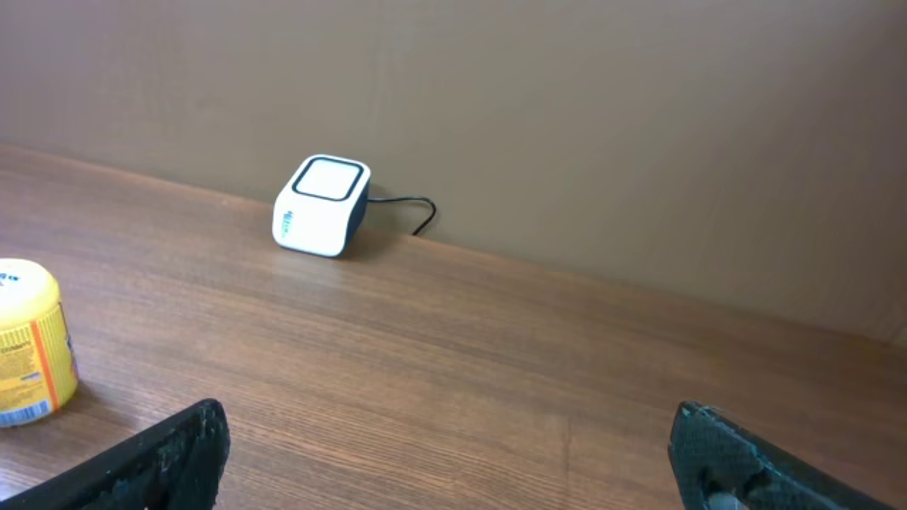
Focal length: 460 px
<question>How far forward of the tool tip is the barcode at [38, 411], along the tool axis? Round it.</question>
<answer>14 centimetres</answer>
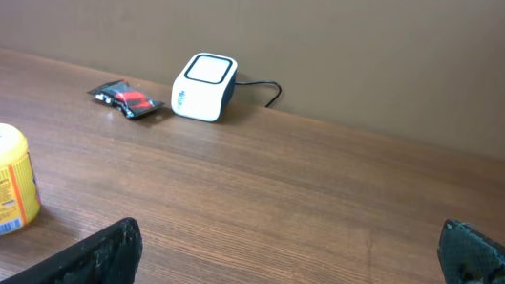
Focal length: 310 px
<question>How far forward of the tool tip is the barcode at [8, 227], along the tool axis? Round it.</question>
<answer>14 centimetres</answer>
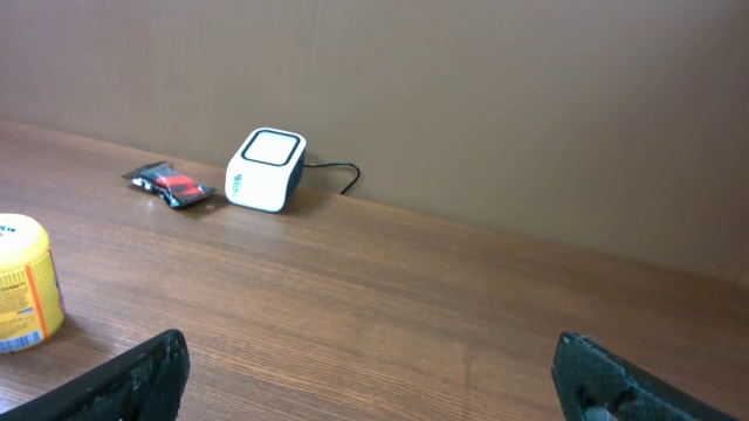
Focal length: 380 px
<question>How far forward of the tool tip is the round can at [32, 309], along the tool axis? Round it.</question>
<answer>15 centimetres</answer>
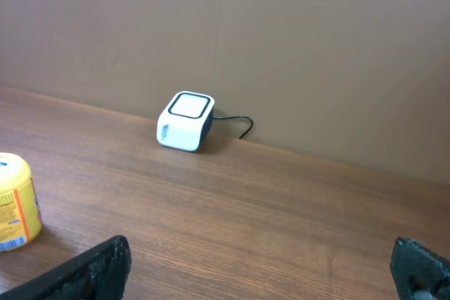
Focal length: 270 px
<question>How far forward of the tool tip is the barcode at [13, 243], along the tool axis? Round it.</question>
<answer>14 centimetres</answer>
